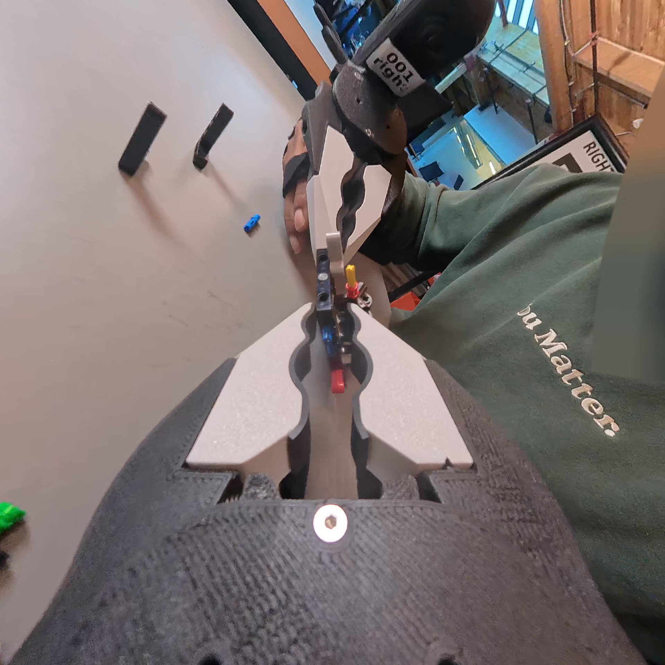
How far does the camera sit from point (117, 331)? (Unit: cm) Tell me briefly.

Point (117, 331) is at a depth of 11.4 cm.

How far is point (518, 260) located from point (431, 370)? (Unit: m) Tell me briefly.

The straight-line distance between point (518, 260) and point (431, 370) is 0.274 m.

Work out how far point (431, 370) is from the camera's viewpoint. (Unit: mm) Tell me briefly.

From the lens, point (431, 370) is about 91 mm away.

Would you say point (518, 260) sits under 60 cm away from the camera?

Yes

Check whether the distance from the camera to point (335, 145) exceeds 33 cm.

No

